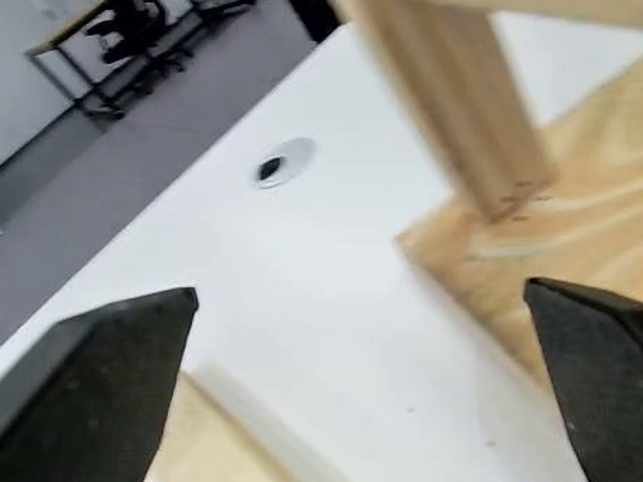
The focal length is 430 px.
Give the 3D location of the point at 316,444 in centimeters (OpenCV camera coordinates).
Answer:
(-0.2, 10.2, 20.7)

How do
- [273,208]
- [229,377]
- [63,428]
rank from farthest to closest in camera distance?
[273,208]
[229,377]
[63,428]

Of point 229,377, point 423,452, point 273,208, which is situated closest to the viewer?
point 423,452

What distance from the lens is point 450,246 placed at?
253mm

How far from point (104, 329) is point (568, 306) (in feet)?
0.264

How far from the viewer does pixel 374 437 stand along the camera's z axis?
0.197m

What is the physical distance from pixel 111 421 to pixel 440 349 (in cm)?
17.6

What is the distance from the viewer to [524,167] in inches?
9.36

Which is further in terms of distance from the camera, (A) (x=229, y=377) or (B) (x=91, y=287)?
(B) (x=91, y=287)

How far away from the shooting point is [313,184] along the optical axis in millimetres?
373

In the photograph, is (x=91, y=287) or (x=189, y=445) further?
(x=91, y=287)

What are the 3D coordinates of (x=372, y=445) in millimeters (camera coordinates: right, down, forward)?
(24, 97, 194)

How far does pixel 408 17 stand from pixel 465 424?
0.176 m

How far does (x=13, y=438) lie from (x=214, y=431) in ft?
0.646

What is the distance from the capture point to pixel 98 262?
46.0 centimetres

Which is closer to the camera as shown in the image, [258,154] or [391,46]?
[391,46]

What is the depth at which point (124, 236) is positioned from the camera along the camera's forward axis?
1.557ft

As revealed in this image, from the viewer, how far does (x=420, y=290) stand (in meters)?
0.242

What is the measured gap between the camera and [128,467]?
2.72 inches

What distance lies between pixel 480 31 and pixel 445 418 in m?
0.174

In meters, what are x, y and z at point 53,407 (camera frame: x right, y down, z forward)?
(-0.035, 0.022, 0.055)

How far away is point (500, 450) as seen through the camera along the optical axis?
0.170 m

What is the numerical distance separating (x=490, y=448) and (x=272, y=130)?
391mm
